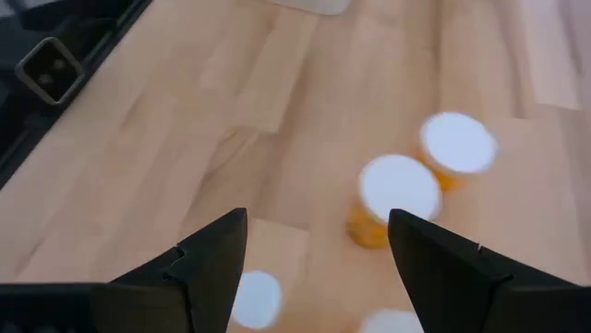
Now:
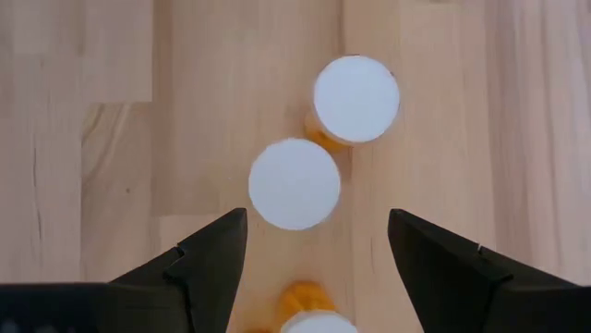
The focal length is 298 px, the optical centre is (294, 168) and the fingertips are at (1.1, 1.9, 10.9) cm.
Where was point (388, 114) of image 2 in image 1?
[484, 155]
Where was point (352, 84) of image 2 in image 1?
[454, 130]
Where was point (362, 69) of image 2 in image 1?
[463, 124]
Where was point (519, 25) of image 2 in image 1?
out of view
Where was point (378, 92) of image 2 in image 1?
[476, 141]
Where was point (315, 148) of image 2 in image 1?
[419, 165]
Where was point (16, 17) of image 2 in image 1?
[208, 67]
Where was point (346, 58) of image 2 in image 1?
[451, 114]
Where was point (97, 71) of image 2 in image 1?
[245, 105]
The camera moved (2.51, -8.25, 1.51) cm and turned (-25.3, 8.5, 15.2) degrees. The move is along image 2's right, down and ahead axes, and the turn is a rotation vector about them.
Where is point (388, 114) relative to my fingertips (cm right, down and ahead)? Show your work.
In image 1: (484, 155)
Lens distortion: small
Corrected for the turn = (484, 155) rotated by (25.3, -8.5, -15.2) degrees = (423, -31)
Disparity in y = -31 - 114 = -145 px
Pixels from centre = -31 - 168 = -199 px
Depth = (focal length · move down - pixels from centre · move ahead) / disparity = (298 · (-8.25) - (-199) · 1.51) / (-145) = (-2458.5 - (-300.49)) / (-145) = -2158.01 / (-145) = 14.9 cm
Right of the camera = (x - centre x) · depth / focal length = (388 - 294) · 14.9 / 298 = 4.7 cm
Down from the camera = (y - centre y) · depth / focal length = (114 - 168) · 14.9 / 298 = -2.7 cm
Offset = (right, down, depth) - fingertips = (4.7, -2.7, 14.9) - (1.1, 1.9, 10.9) = (3.6, -4.6, 4.0) cm
Would closing now pinch that exact spot? no
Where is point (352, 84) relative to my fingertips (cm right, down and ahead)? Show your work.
In image 1: (454, 130)
Lens distortion: small
Corrected for the turn = (454, 130) rotated by (25.3, -8.5, -15.2) degrees = (391, -57)
Disparity in y = -57 - 84 = -141 px
Pixels from centre = -57 - 168 = -225 px
Depth = (focal length · move down - pixels from centre · move ahead) / disparity = (298 · (-8.25) - (-225) · 1.51) / (-141) = (-2458.5 - (-339.75)) / (-141) = -2118.75 / (-141) = 15.0 cm
Right of the camera = (x - centre x) · depth / focal length = (352 - 294) · 15.0 / 298 = 2.9 cm
Down from the camera = (y - centre y) · depth / focal length = (84 - 168) · 15.0 / 298 = -4.2 cm
Offset = (right, down, depth) - fingertips = (2.9, -4.2, 15.0) - (1.1, 1.9, 10.9) = (1.8, -6.1, 4.1) cm
Would closing now pinch that exact spot? no
